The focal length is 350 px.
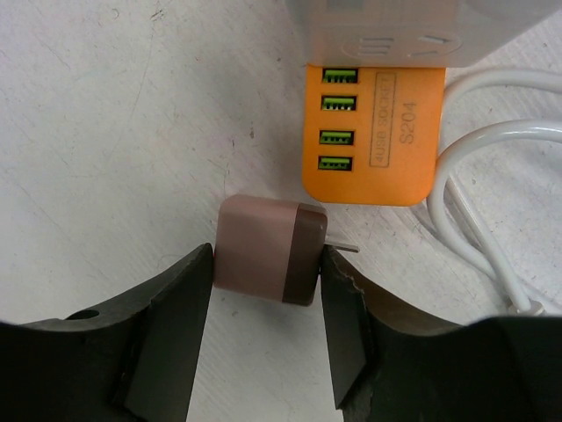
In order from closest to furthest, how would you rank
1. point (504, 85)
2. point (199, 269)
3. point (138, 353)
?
point (138, 353) < point (199, 269) < point (504, 85)

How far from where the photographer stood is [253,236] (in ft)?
0.46

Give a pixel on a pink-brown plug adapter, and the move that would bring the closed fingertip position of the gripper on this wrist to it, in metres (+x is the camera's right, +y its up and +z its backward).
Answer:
(268, 251), offset (0.001, 0.003, 0.010)

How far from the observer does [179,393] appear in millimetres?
97

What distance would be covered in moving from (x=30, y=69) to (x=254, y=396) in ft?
0.65

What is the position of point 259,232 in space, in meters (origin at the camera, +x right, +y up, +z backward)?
(-0.009, -0.007, -0.138)

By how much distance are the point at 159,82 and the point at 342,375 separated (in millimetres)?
144

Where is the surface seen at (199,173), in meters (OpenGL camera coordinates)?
(-0.039, 0.020, -0.164)

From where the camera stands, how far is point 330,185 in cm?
12.9

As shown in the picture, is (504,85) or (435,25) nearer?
(435,25)

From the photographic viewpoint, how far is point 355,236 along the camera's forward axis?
0.16m

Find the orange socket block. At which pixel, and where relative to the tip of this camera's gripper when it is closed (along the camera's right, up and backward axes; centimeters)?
(369, 132), offset (3.8, 4.7, 2.5)

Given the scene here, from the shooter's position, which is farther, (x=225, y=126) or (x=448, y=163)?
(x=225, y=126)

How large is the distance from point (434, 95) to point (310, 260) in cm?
7.6

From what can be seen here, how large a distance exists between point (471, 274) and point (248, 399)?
0.13m

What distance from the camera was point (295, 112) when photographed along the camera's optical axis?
155mm

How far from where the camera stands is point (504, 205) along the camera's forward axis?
154mm

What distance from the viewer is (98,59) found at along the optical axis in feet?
0.52

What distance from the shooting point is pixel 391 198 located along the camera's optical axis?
12.8 centimetres
